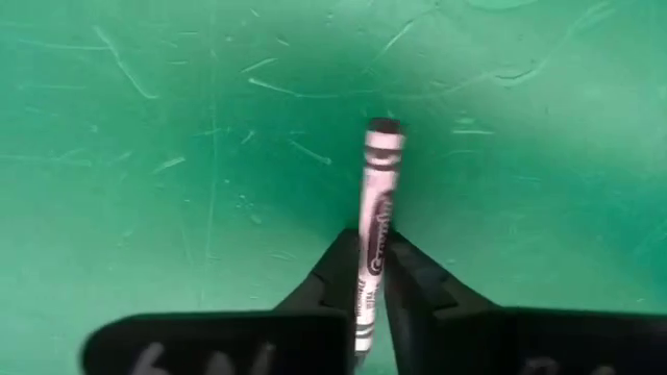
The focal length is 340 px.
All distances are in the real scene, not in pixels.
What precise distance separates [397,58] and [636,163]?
0.074 metres

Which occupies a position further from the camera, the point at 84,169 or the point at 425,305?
the point at 84,169

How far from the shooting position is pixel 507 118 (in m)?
0.092

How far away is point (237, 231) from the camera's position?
0.104 m

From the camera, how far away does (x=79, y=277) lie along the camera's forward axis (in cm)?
11.0

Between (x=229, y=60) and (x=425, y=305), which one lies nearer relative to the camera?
(x=425, y=305)

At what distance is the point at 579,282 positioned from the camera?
10.5 centimetres

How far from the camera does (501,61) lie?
3.47 inches

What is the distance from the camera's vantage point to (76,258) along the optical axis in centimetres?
10.8

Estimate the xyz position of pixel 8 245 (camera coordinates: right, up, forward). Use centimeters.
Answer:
(-10.4, -1.8, 10.7)

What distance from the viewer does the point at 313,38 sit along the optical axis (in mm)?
88

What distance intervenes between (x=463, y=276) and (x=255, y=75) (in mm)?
86

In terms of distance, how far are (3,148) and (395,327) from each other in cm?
12.2

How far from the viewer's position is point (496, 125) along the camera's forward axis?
0.093m

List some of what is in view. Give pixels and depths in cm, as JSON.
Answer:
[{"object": "white-grey crayon", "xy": [375, 208], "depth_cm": 8.7}]

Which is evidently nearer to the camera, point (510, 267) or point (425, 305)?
point (425, 305)

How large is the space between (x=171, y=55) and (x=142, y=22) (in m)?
0.011

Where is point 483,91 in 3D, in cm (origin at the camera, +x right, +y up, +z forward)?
(3.9, 2.6, 9.0)
